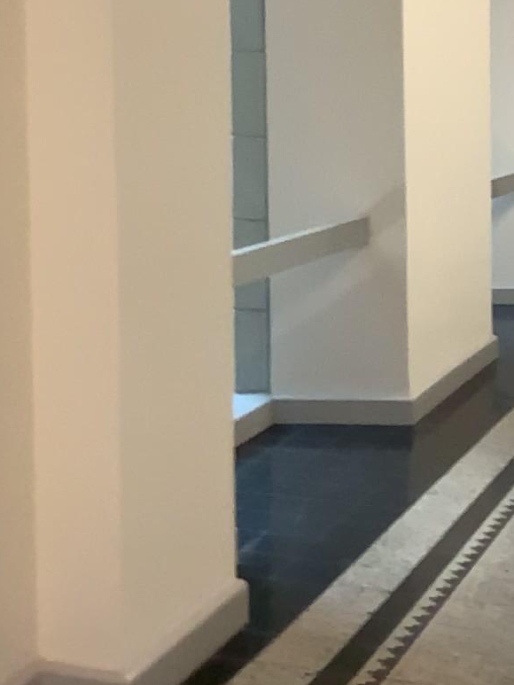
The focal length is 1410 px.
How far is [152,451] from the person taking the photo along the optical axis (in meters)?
3.65

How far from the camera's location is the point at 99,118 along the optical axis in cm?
340

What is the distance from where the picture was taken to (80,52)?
133 inches

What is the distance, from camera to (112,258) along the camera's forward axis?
3456 millimetres

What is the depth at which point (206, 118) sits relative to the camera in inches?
150

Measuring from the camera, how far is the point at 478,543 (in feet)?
15.7

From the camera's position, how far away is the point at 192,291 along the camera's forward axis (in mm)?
3808
